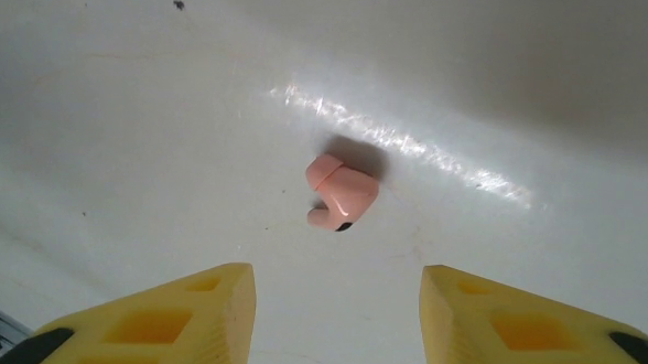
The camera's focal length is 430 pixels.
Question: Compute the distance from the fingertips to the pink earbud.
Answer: 0.035 m.

